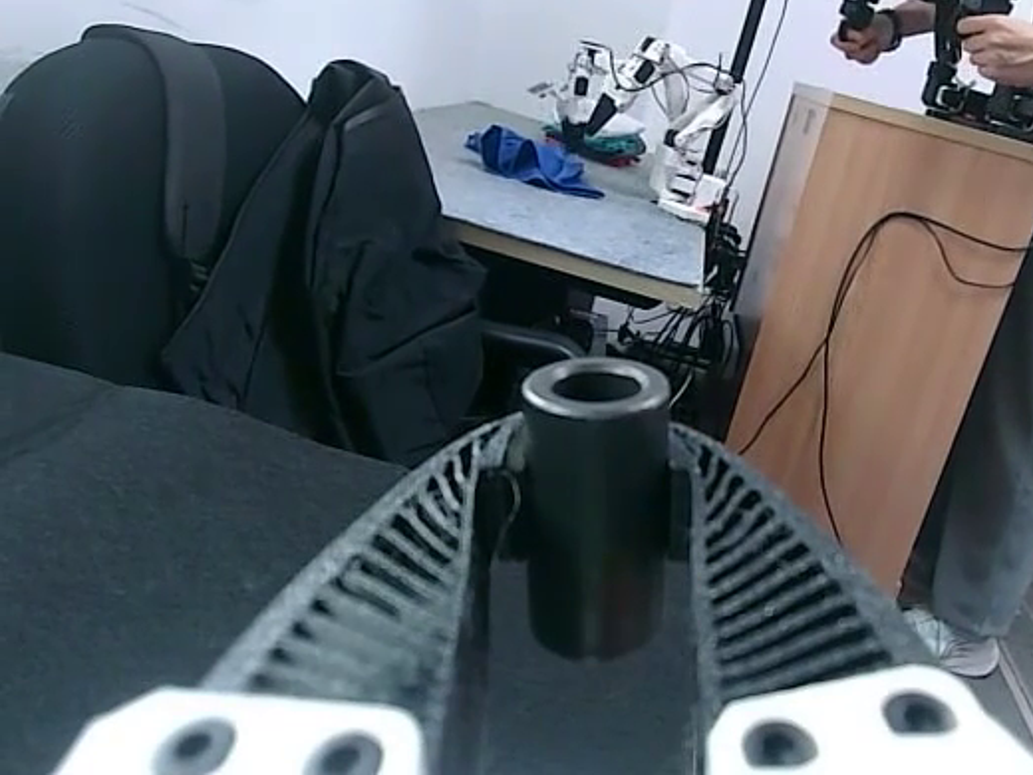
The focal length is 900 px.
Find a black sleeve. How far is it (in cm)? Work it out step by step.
Position in the image: (594, 497)
Edges: (519, 507), (670, 507)
Span in the image = 670 - 519 = 151 px
Actual span ≈ 2.0 cm
Distance = focal length × actual span / span in the image = 900 × 2.0 / 151 = 11.9 cm
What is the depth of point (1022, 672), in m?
1.422
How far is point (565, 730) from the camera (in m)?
0.310
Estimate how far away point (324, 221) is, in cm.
72.4
